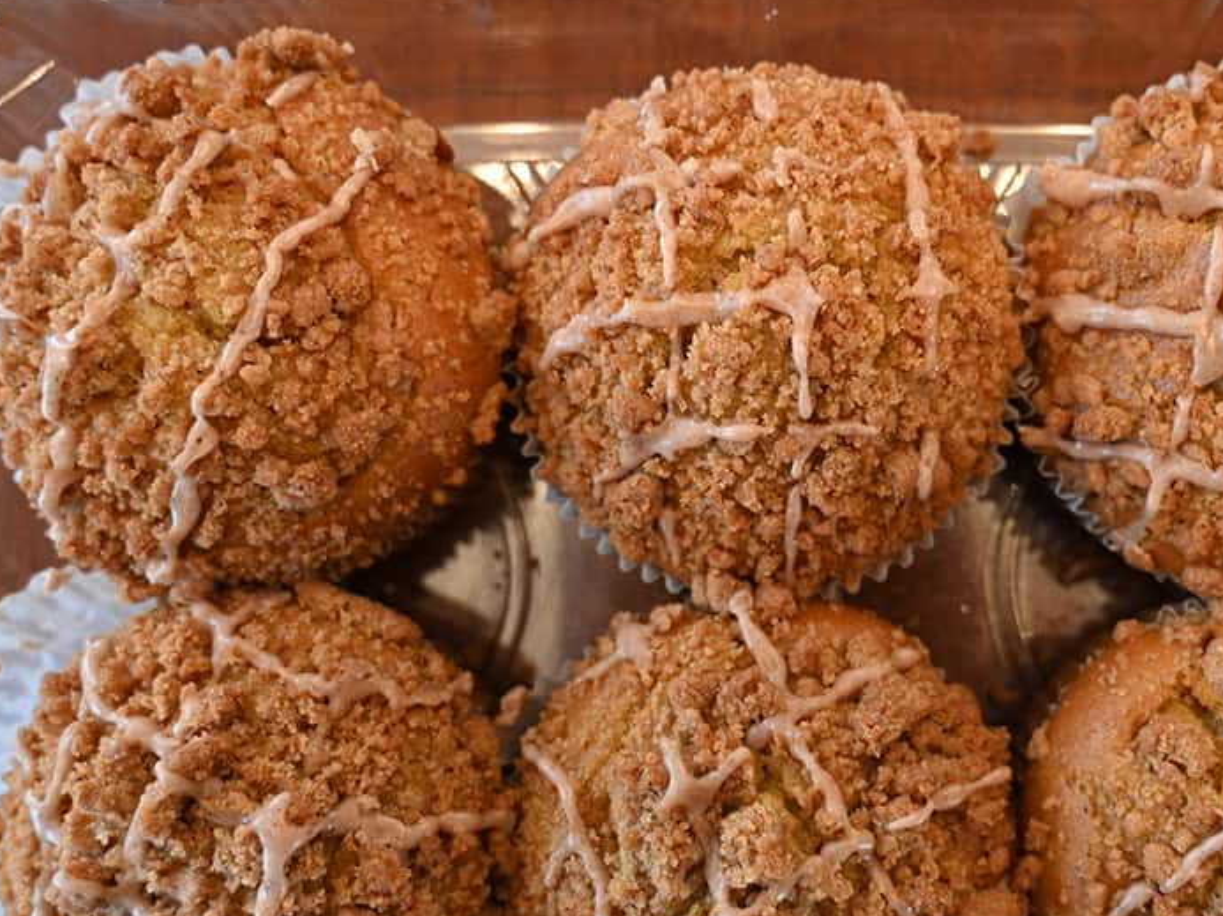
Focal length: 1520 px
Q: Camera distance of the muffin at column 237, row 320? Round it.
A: 0.23m.
